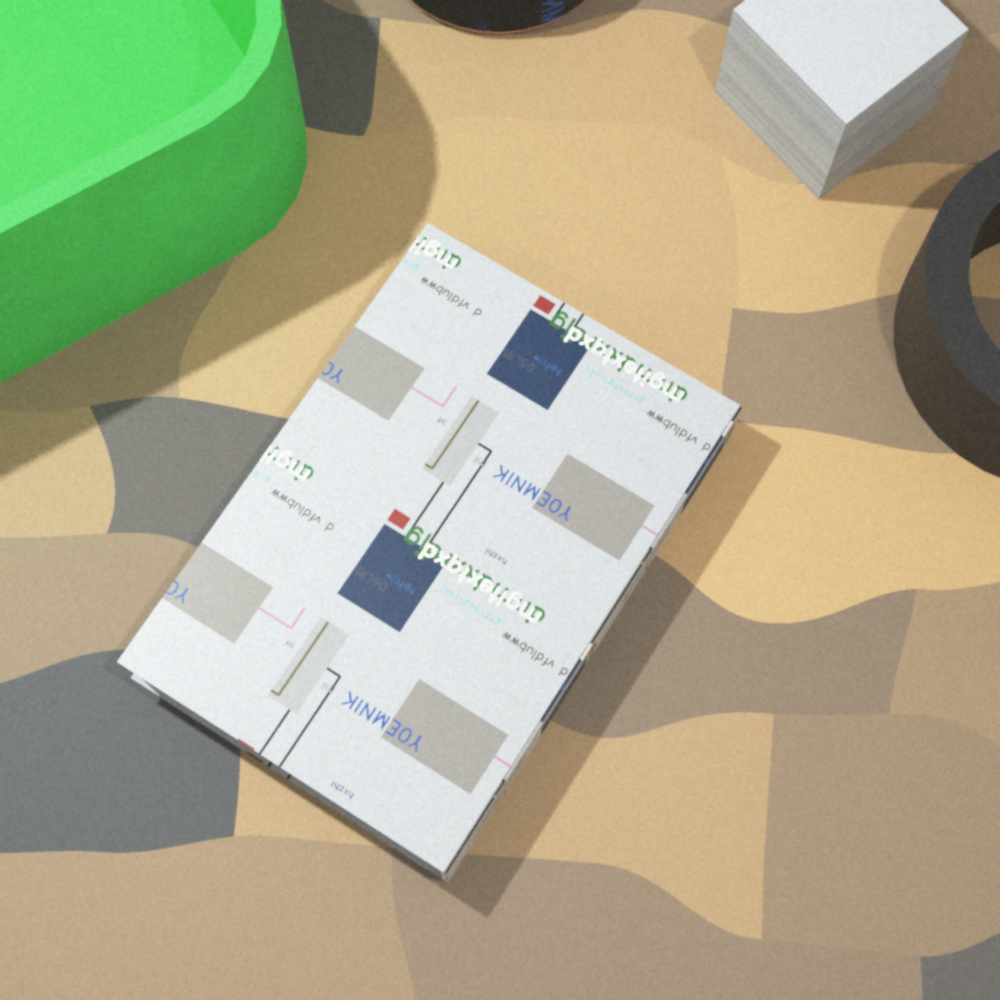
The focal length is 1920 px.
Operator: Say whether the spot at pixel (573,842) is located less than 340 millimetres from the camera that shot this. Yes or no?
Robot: No
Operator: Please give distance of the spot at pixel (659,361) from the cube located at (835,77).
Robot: ~105 millimetres
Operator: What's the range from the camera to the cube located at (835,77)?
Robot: Its depth is about 601 millimetres.
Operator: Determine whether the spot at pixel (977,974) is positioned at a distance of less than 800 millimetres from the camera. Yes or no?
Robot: Yes
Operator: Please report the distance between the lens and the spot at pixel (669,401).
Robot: Looks like 599 millimetres.
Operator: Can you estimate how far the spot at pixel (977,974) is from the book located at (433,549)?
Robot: roughly 206 millimetres
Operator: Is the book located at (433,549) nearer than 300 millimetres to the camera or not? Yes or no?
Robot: No
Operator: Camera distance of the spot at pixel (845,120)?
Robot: Roughly 596 millimetres from the viewpoint.
